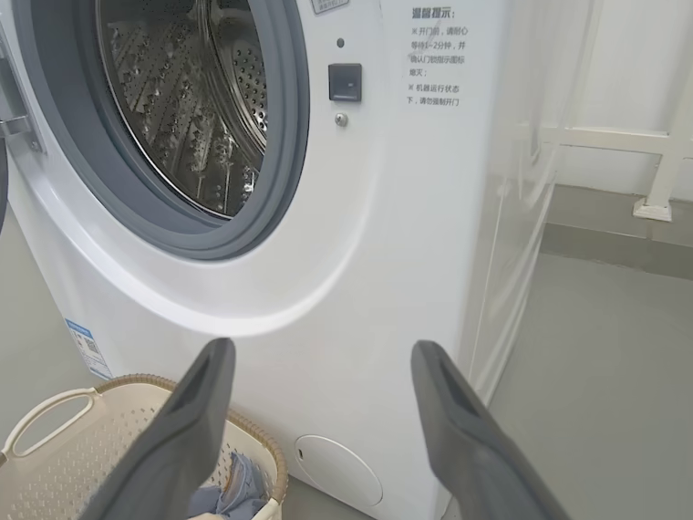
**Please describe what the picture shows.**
Two grey gripper fingers extend in front of a white front-loading washing machine with its door open, beside a cream perforated basket holding some fabric on a grey floor.

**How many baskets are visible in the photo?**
One basket

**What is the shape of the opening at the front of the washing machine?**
Round

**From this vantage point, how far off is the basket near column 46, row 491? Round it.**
46 centimeters

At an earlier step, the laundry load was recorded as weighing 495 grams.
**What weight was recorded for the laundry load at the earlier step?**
495 grams

